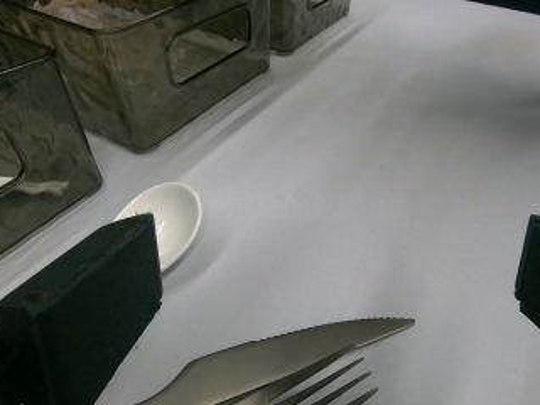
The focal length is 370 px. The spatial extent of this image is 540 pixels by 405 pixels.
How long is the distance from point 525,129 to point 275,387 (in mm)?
267

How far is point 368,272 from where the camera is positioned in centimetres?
17.9

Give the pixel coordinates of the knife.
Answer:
[286, 358]

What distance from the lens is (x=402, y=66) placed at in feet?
1.097

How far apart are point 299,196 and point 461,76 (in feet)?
0.731

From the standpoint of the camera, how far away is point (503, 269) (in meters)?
0.180

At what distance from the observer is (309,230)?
0.199 metres

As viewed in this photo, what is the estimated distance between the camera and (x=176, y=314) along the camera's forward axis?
166mm

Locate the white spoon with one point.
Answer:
[162,221]

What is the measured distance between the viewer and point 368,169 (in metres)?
0.233

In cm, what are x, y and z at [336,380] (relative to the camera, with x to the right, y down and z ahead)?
(2.7, 7.1, 14.4)

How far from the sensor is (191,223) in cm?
18.1

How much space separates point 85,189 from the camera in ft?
0.692

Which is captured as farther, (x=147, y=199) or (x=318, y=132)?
(x=318, y=132)

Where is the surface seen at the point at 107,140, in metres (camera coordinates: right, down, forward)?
(-0.106, -0.040, 0.251)

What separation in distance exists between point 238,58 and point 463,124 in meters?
0.179

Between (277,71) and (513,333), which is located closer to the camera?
(513,333)

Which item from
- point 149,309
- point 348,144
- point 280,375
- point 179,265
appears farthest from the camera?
point 348,144

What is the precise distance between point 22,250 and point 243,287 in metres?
0.111
